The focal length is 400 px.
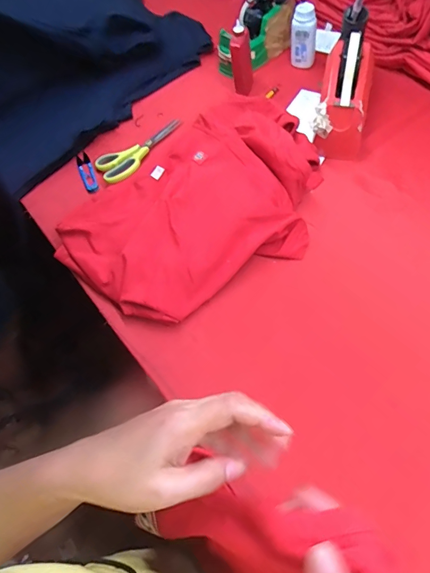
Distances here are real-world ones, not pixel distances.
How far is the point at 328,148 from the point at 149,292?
1.187ft

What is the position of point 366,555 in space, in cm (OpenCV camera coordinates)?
(8.5, 15.1, 22.2)

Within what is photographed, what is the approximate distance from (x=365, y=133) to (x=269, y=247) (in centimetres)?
28.2

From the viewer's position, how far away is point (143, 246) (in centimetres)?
55.5

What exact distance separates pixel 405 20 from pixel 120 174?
53.7 cm

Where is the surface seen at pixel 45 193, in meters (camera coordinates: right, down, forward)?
(-0.298, -0.165, 0.714)

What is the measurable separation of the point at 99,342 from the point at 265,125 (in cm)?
116.1

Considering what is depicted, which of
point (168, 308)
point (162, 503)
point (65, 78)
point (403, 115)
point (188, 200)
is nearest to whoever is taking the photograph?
point (162, 503)

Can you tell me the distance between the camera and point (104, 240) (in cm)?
59.5

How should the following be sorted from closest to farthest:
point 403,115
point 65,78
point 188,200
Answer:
point 188,200
point 403,115
point 65,78

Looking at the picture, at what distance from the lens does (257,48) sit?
2.535ft

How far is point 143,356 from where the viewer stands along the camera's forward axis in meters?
0.527

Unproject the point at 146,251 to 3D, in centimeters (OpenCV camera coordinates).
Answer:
(-9.3, -4.8, 54.8)

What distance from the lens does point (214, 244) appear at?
0.543 metres

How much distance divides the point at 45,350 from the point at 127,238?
3.466ft

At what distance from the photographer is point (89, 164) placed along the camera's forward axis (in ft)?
2.296

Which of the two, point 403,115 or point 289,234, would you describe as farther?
point 403,115

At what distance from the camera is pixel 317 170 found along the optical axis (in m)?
0.620

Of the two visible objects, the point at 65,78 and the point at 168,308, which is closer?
the point at 168,308

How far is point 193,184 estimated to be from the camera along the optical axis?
602 millimetres

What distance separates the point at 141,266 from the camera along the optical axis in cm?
54.3

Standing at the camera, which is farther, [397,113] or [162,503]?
[397,113]
